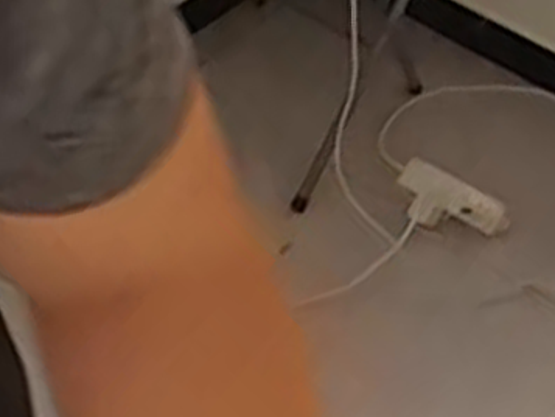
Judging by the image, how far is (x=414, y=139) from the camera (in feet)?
5.51

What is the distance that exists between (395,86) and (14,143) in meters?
1.42

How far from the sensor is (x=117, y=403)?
15.35 inches

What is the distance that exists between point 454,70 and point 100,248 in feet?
5.25

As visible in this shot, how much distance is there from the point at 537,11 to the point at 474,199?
1.109 feet

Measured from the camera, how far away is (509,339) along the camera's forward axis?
65.40 inches

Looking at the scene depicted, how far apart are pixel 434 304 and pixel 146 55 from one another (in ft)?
4.61

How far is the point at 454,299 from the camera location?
1.70 m

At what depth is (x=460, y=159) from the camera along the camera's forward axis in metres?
1.66

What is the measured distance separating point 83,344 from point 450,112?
1.34 m

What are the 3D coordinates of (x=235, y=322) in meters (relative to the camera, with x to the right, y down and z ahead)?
(-0.013, 0.036, 0.372)

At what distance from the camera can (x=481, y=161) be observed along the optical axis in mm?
1657

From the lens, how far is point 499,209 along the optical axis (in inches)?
64.68

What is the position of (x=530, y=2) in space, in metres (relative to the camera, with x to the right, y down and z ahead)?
(0.383, -0.311, 1.775)

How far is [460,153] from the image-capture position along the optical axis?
1660 mm

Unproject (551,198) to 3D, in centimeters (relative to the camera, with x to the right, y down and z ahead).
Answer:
(38.4, -1.4, 165.0)

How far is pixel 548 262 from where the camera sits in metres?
1.61
